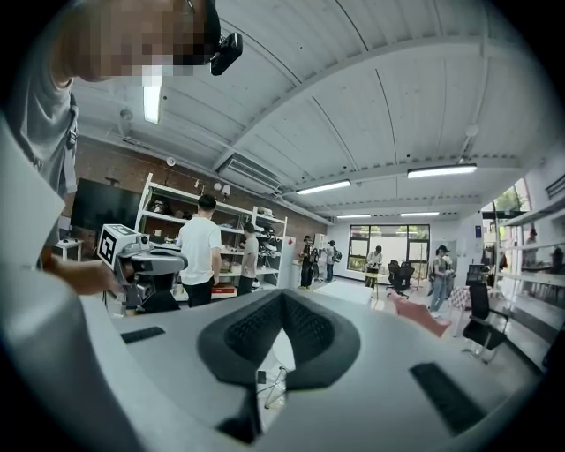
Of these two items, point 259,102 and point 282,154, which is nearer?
point 259,102

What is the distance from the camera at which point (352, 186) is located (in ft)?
10.20

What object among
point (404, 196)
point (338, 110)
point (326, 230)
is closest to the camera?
point (338, 110)

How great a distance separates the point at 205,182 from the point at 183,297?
224.4 cm

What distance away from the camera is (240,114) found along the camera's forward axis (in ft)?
4.67

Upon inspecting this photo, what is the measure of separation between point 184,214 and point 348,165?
3.07 meters

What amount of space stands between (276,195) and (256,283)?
2.27m

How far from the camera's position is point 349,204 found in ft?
14.10

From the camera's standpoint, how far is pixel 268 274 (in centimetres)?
343.0

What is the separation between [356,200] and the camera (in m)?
3.96

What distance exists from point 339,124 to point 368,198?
2856 mm

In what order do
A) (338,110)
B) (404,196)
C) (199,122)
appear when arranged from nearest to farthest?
1. (338,110)
2. (199,122)
3. (404,196)

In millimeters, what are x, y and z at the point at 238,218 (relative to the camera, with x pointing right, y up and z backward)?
(-1072, 108, -3076)

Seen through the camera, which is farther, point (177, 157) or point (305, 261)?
point (305, 261)

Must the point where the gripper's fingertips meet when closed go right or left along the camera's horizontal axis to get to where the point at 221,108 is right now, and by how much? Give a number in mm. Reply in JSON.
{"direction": "left", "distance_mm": 799}

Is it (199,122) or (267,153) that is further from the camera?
(267,153)

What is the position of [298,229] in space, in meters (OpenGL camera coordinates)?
(0.558, -0.225, -4.900)

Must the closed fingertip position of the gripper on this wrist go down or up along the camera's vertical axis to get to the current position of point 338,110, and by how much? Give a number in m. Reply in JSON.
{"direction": "up", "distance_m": 1.391}

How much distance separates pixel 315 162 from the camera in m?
2.40

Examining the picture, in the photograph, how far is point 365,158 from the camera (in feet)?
6.53

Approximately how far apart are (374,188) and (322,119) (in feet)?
7.88

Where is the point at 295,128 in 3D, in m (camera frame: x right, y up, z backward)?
(0.162, 1.335, -1.645)

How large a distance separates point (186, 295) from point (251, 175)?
2.52 metres

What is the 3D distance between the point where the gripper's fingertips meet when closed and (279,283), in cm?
354.9

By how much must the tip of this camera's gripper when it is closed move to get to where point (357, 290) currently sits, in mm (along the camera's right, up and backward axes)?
(1028, -881, -1499)

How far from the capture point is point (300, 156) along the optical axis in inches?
89.53

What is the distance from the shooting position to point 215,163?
2.41 meters
